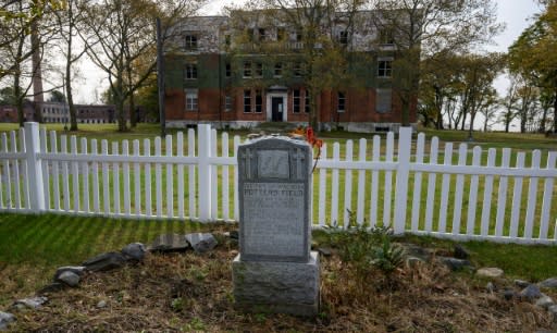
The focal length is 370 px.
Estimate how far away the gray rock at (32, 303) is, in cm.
312.0
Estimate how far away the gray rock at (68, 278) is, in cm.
352.9
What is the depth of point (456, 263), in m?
4.04
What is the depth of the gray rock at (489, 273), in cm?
391.6
